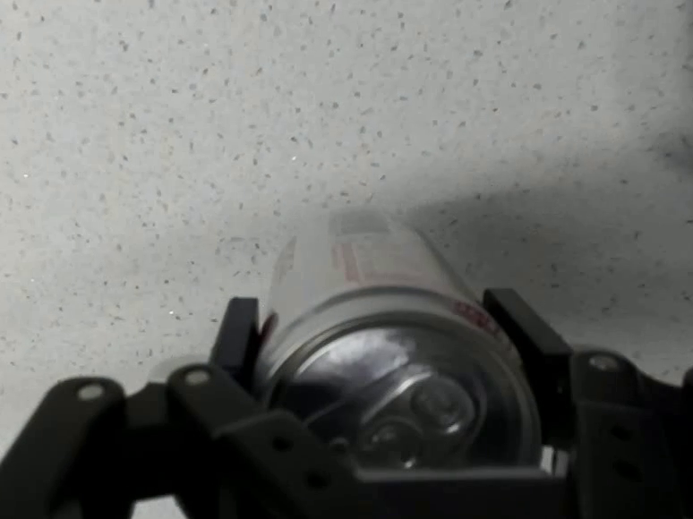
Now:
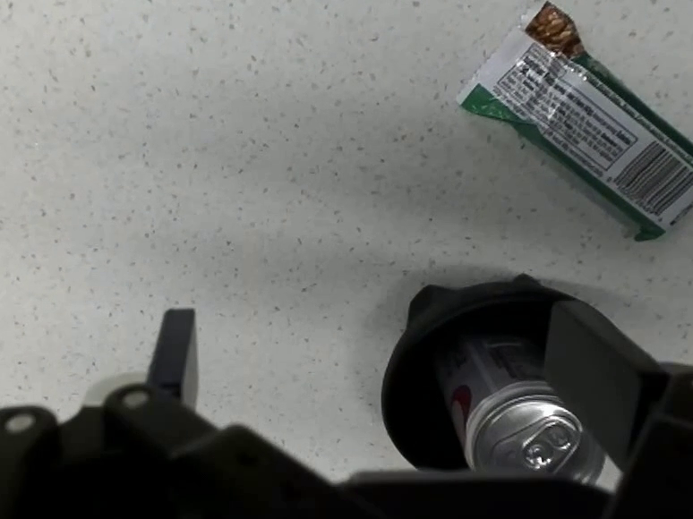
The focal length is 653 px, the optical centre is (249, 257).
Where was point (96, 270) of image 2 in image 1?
[215, 103]
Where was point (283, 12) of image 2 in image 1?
out of view
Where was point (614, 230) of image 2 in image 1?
out of view
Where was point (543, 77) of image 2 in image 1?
out of view
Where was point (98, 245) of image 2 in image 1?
[205, 64]
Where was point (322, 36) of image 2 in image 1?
out of view
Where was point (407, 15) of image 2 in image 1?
out of view
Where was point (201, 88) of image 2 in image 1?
out of view
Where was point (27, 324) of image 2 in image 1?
[157, 221]
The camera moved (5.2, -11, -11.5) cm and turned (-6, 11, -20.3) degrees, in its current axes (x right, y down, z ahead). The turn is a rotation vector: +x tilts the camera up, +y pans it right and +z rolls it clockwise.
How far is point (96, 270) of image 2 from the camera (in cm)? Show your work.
In image 1: (215, 103)
Lens distortion: small
Corrected for the turn = (215, 103) rotated by (6, -11, 20.3) degrees = (158, 1)
Disparity in y = 1 − 270 = -269 px
Pixels from centre = 1 − 257 = -256 px
Depth = (focal length × move down − pixels from centre × move ahead) ÷ disparity = (653 × (-11) − (-256) × (-11.5)) ÷ (-269) = (-7183 − 2944) ÷ (-269) = -10127 ÷ (-269) = 37.6 cm
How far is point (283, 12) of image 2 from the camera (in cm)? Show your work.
In image 1: out of view, so can't triangulate
Depth ≈ 30.6 cm
